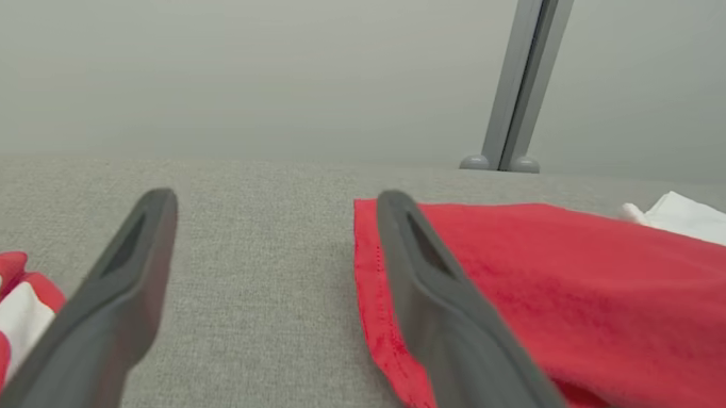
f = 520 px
How far is the spot at column 538, row 156 from where the picture was taken in meters?
=> 0.767
Is the spot at column 184, row 52 less than 0.5 m out from the lens? Return a boolean.
=> false
From the spot at column 720, row 99, how far is the spot at column 76, row 3 in meters?
=> 0.846
Distance to the spot at column 76, row 3 exceeds distance to the spot at column 593, row 260 by how much in meters?
=> 0.332
Depth-wise, which is further back, the spot at column 575, row 345 or the spot at column 636, row 234?
=> spot at column 636, row 234
From the camera, how far is the spot at column 720, row 99 in meters?
=> 0.736
